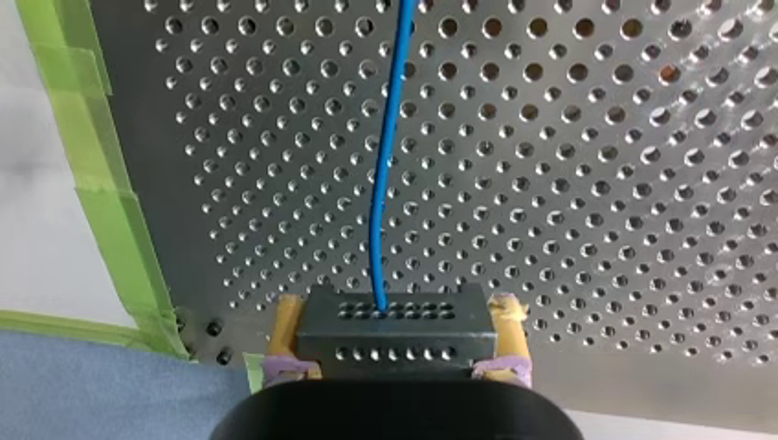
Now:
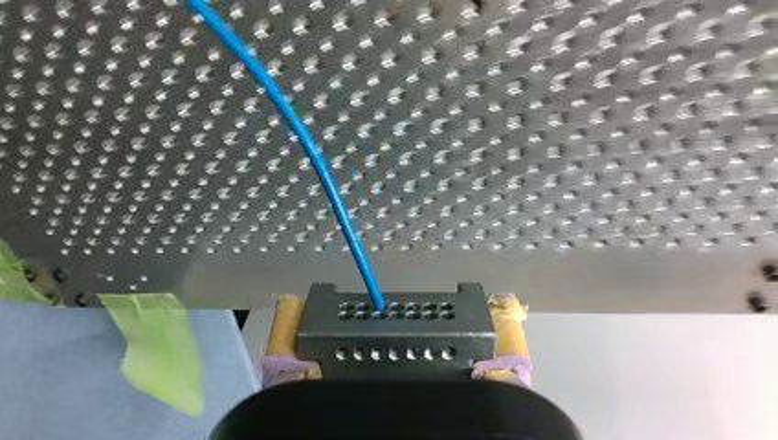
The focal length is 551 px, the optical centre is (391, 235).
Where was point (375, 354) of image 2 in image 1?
moved
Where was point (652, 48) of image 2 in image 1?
out of view
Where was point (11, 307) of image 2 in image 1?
[125, 354]
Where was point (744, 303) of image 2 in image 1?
out of view
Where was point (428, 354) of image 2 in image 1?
moved
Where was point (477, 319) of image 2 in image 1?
on the gripper
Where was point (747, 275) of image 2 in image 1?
out of view
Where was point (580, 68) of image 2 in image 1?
out of view
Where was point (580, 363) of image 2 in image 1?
out of view
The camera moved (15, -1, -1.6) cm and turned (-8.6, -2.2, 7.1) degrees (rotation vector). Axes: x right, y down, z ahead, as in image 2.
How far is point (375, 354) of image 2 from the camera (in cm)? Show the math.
In image 1: it moved, so can't triangulate
Estimated depth ≈ 11.3 cm
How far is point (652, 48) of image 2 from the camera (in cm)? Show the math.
In image 1: out of view, so can't triangulate
Estimated depth ≈ 25.0 cm
